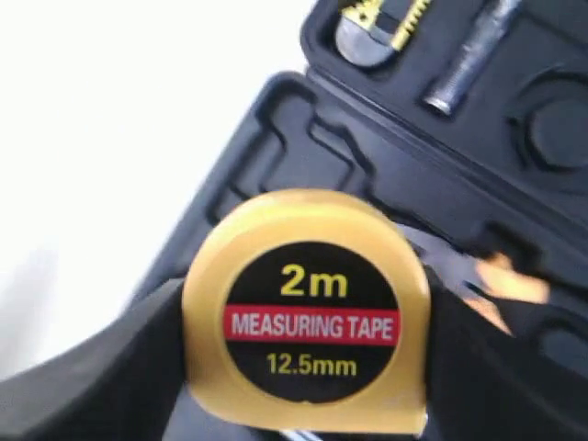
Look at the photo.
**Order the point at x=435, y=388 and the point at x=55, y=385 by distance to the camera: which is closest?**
The point at x=55, y=385 is closest.

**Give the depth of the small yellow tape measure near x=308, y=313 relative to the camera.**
I'd say 3.9 inches.

